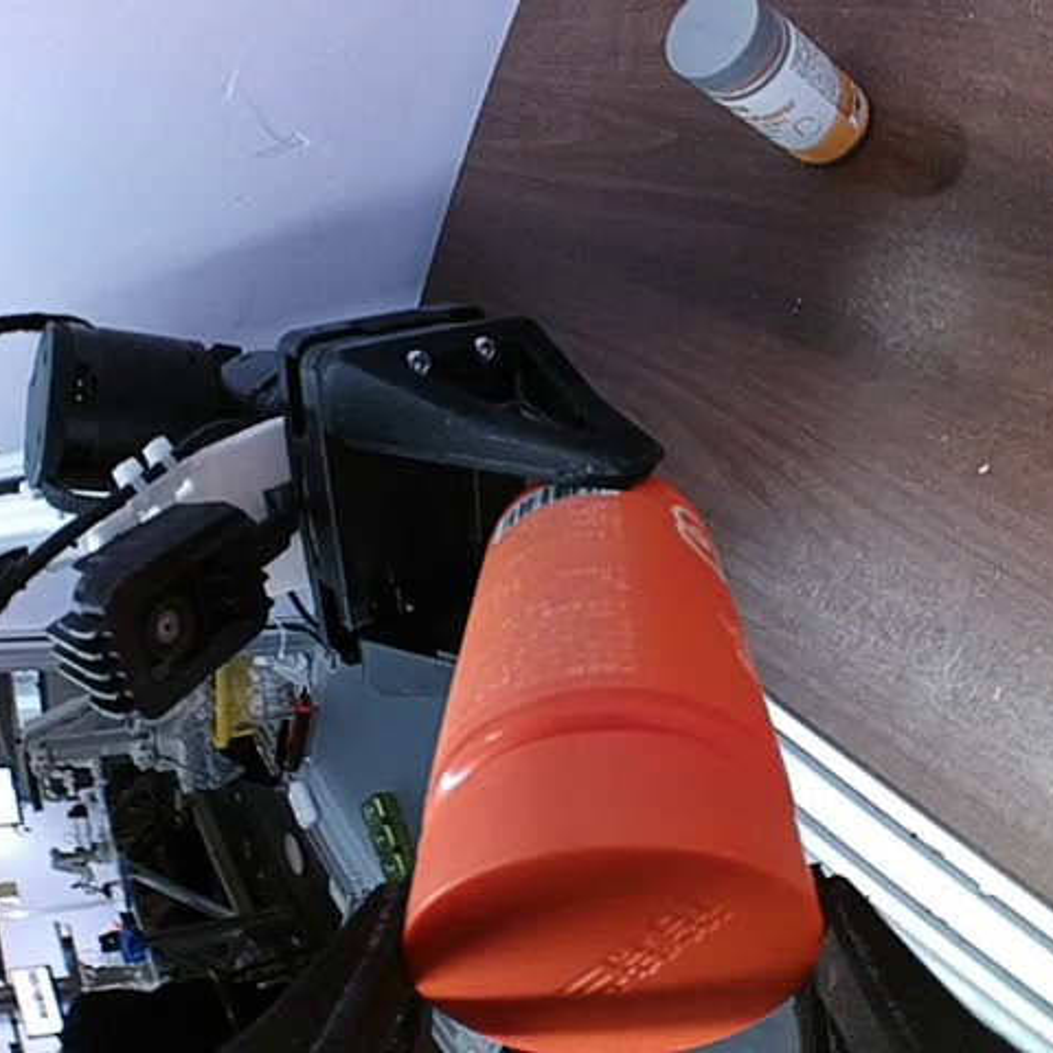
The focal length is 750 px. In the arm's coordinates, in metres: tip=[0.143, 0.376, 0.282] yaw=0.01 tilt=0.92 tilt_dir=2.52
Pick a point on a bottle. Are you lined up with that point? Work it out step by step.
Bottle: pixel (613, 898)
Where the gripper would land, going straight down: (612, 919)
Error right in the picture ≈ 0.017 m
Error up in the picture ≈ 0.014 m
Picture right, in the arm's axes = (cos(yaw), sin(yaw)) = (cos(0.01), sin(0.01)) = (1.000, 0.010)
Picture up, in the arm's axes = (-sin(yaw), cos(yaw)) = (-0.010, 1.000)
Move = error right · picture right + error up · picture up = 0.017 · (1.000, 0.010) + 0.014 · (-0.010, 1.000) = (0.017, 0.014) m
Goal = tip + move = (0.143, 0.376) + (0.017, 0.014) = (0.160, 0.390) m
Distance to move = √(0.017² + 0.014²) = 0.022 m
Lined up (within 0.02 m)? 0.022 ≥ 0.02, so no
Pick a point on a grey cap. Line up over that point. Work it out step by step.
Grey cap: pixel (718, 44)
Where the gripper would land, going straight down: (612, 919)
Error right in the picture ≈ -0.080 m (as if seen from straight overhead; perspective puts the point's pixel right of the landing spot)
Error up in the picture ≈ 0.270 m
Picture right, in the arm's axes = (cos(yaw), sin(yaw)) = (cos(0.01), sin(0.01)) = (1.000, 0.010)
Picture up, in the arm's axes = (-sin(yaw), cos(yaw)) = (-0.010, 1.000)
Move = error right · picture right + error up · picture up = -0.080 · (1.000, 0.010) + 0.270 · (-0.010, 1.000) = (-0.083, 0.269) m
Goal = tip + move = (0.143, 0.376) + (-0.083, 0.269) = (0.060, 0.645) m
Distance to move = √((-0.083)² + 0.269²) = 0.282 m
Lined up before the move (within 0.02 m)? 0.282 ≥ 0.02, so no
